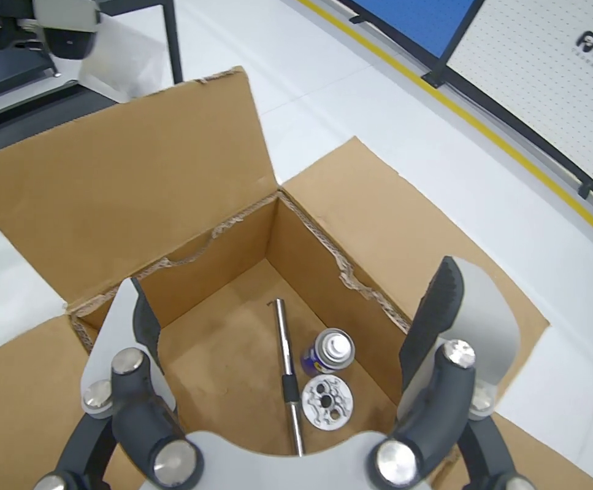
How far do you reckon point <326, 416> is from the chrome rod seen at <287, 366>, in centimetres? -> 7.8
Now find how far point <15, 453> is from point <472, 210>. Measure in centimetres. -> 166.8
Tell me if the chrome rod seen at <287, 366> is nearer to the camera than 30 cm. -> Nope
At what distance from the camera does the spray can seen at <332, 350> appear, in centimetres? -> 29.9
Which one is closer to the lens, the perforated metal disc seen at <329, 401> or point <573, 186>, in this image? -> perforated metal disc seen at <329, 401>
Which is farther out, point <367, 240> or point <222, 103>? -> point <367, 240>
